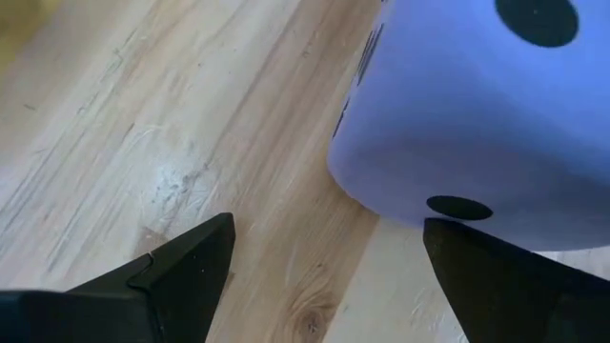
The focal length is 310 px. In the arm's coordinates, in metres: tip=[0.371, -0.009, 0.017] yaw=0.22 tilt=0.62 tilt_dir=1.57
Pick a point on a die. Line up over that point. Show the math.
Die: pixel (477, 114)
Spot straight below the gripper: (321, 232)
Offset right in the image ~ 0.012 m
Offset up in the image ~ 0.017 m
Image right, in the arm's axes = (cos(yaw), sin(yaw)) = (cos(0.22), sin(0.22)) = (0.976, 0.218)
Image up, in the arm's axes = (-sin(yaw), cos(yaw)) = (-0.218, 0.976)
Move = offset right * image right + offset up * image up = 0.012 * (0.976, 0.218) + 0.017 * (-0.218, 0.976) = (0.008, 0.019) m
New position = tip + move = (0.371, -0.009) + (0.008, 0.019) = (0.379, 0.010) m
Length of the move = sqrt(0.008**2 + 0.019**2) = 0.021 m
Lined up to begin with (within 0.02 m)? 0.021 >= 0.02, so no
